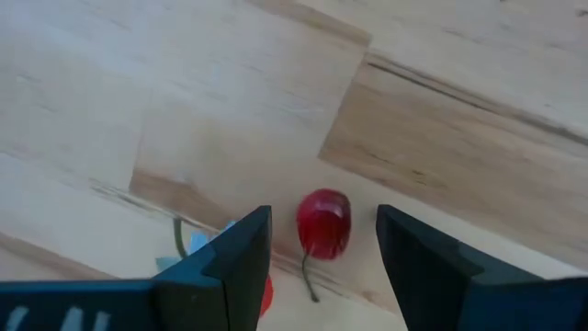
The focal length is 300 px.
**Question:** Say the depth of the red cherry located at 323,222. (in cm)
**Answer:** Roughly 9.6cm from the viewpoint.

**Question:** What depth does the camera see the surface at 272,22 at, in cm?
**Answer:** Looks like 8.6cm.

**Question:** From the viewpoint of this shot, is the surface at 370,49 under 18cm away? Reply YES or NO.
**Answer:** YES

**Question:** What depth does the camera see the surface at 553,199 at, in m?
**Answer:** Approximately 0.101m.

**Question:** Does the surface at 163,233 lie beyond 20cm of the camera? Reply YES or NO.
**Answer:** NO

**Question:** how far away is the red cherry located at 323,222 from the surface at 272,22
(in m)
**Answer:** Estimated: 0.062m.

